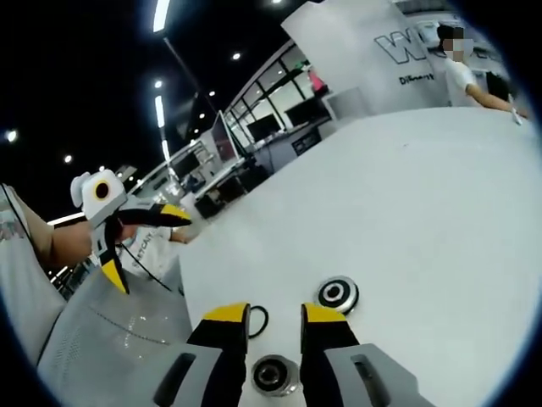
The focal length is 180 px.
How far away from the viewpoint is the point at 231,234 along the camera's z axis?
43.0cm

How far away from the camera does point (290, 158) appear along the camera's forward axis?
215.1 cm

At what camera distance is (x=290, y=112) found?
3.02 meters

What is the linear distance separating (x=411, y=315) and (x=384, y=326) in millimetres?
26

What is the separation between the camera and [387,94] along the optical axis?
1449 millimetres

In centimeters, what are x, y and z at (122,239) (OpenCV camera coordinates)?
(-25.9, 4.1, 22.5)

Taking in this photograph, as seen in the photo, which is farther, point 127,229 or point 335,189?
point 335,189

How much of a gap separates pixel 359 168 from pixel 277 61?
3.69 meters

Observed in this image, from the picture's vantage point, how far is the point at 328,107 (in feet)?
4.71

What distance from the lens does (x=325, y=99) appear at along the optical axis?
1.38m

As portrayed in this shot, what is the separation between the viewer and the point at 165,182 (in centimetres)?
401.9

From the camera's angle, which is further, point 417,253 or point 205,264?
point 205,264

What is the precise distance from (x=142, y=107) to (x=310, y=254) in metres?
3.48

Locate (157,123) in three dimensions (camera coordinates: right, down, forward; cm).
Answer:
(-222.6, -178.7, 260.4)

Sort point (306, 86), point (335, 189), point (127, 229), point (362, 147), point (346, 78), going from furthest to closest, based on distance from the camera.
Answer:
1. point (306, 86)
2. point (346, 78)
3. point (362, 147)
4. point (335, 189)
5. point (127, 229)

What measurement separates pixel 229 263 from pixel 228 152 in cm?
60.2

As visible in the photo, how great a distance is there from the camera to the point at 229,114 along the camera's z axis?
4.48 meters
